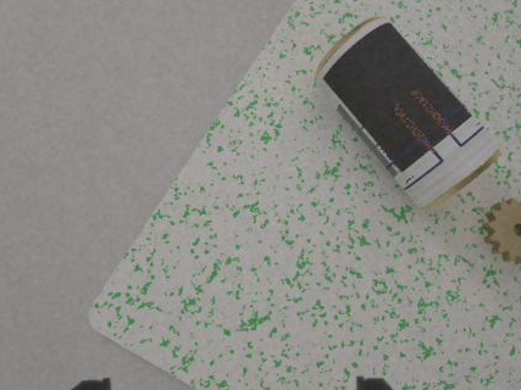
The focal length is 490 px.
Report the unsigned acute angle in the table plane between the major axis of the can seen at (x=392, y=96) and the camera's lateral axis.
52°
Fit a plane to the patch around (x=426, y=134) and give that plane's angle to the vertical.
64°
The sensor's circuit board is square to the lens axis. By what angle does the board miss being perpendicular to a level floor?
77°
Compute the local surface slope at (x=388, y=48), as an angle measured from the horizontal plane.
7°
